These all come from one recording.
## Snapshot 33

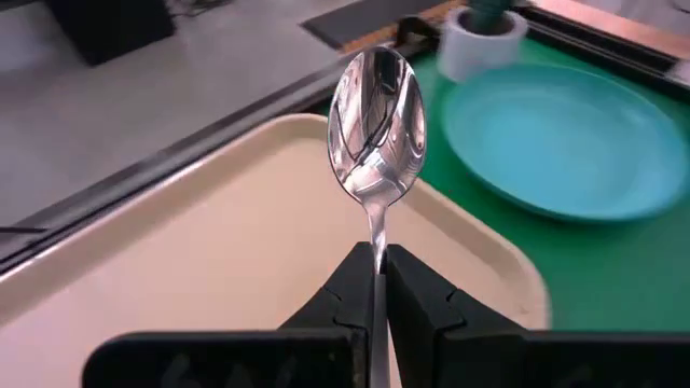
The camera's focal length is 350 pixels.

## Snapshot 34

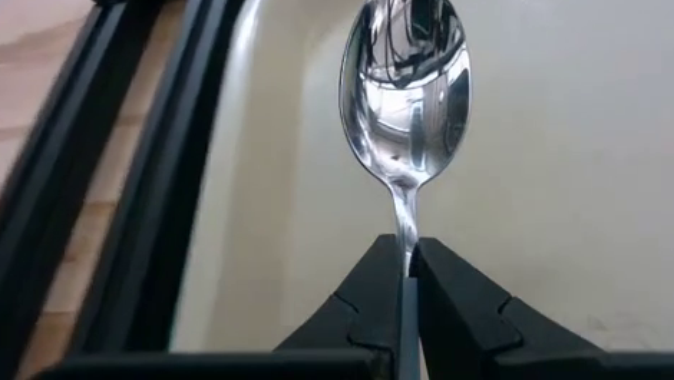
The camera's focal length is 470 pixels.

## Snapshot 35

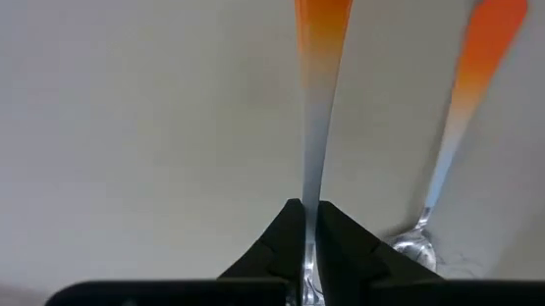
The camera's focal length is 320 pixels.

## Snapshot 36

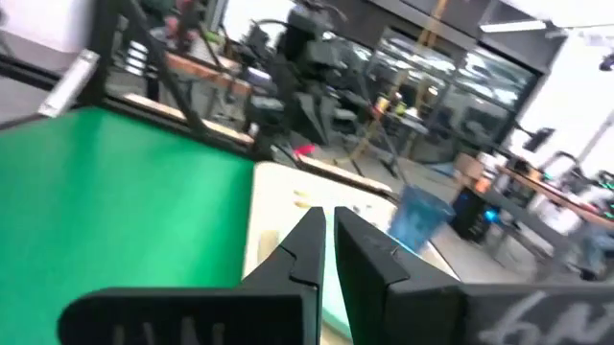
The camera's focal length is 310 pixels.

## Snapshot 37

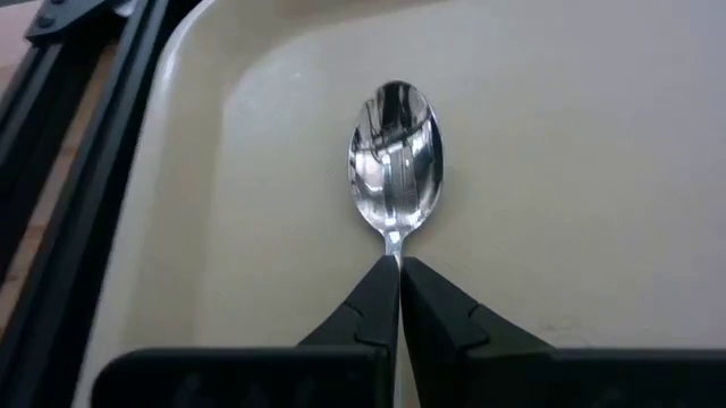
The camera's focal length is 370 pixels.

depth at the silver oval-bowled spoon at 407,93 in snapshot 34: 114 millimetres
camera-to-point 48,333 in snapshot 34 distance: 158 millimetres
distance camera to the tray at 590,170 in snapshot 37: 132 millimetres
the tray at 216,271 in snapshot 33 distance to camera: 328 millimetres
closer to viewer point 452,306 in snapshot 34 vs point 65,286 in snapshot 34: point 452,306 in snapshot 34
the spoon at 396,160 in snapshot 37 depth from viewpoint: 128 millimetres
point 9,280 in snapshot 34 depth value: 160 millimetres
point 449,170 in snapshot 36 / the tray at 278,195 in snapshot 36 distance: 5088 millimetres
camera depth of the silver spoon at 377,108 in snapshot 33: 118 millimetres
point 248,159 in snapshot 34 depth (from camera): 157 millimetres
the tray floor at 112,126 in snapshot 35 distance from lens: 168 millimetres
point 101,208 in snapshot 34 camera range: 182 millimetres
